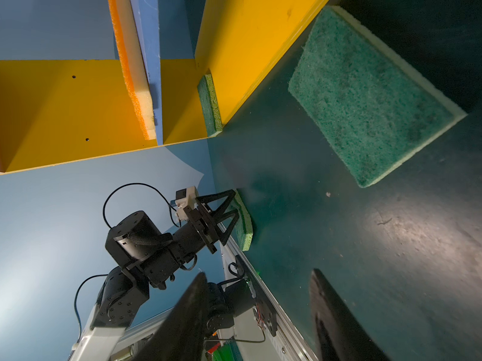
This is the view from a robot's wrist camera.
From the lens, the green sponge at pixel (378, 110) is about 132mm away.
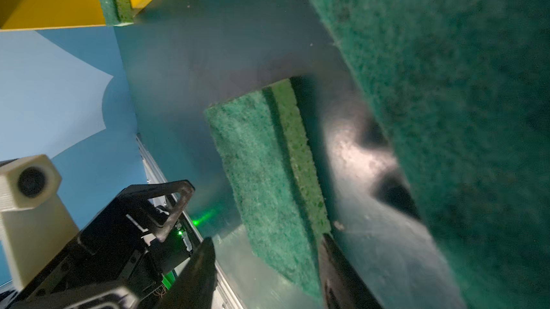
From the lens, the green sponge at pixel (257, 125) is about 115mm away.
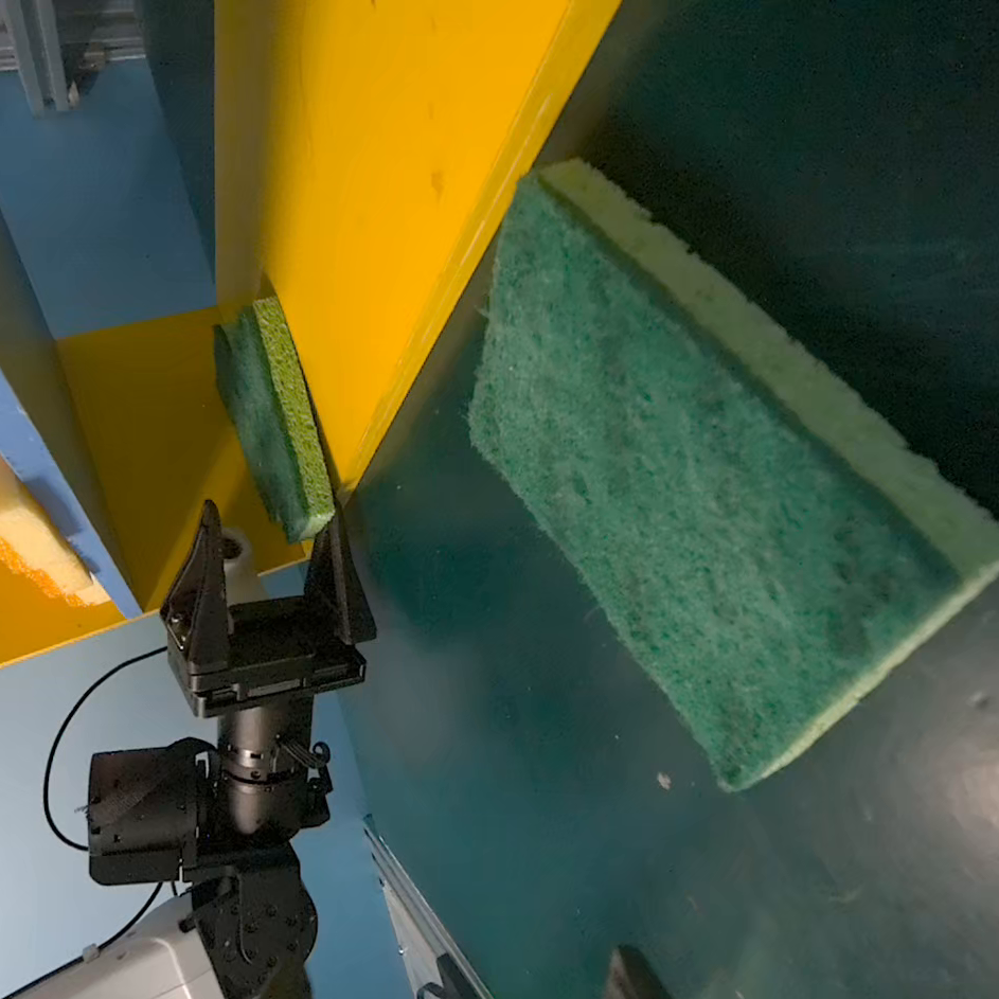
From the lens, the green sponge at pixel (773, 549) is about 121mm away.
